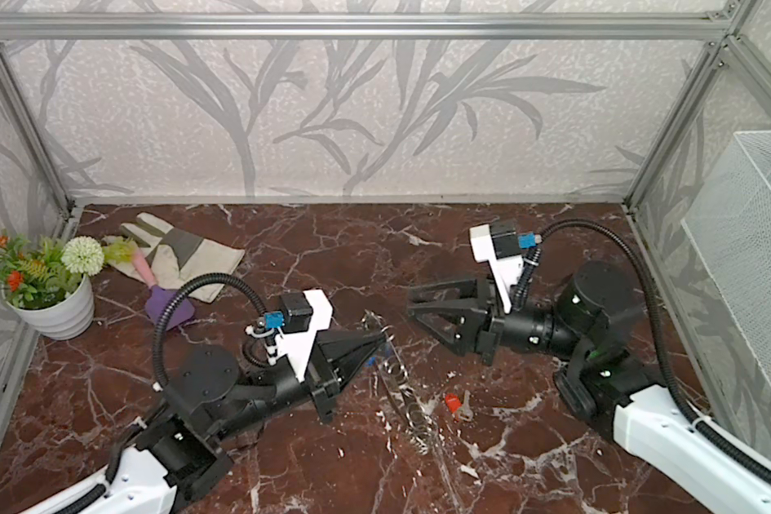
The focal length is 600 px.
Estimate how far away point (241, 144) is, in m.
1.183
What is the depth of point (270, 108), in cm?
112.2
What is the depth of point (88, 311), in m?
1.013
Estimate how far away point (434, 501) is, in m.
0.858
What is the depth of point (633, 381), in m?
0.595
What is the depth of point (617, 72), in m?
1.069
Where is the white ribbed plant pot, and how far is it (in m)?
(65, 320), 0.976 m
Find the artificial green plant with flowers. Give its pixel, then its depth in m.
(39, 272), 0.884 m
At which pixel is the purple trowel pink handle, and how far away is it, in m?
(158, 299), 1.085 m
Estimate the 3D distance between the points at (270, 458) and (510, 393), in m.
0.396
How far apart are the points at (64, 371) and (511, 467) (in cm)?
72.5
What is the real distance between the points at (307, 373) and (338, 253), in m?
0.573
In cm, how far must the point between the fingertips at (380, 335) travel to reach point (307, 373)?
10.1
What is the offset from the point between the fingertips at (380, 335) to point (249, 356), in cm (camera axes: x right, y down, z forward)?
-14.0, 1.6, -4.4
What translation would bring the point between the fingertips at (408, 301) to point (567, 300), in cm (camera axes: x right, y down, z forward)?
14.8, -0.7, -8.3
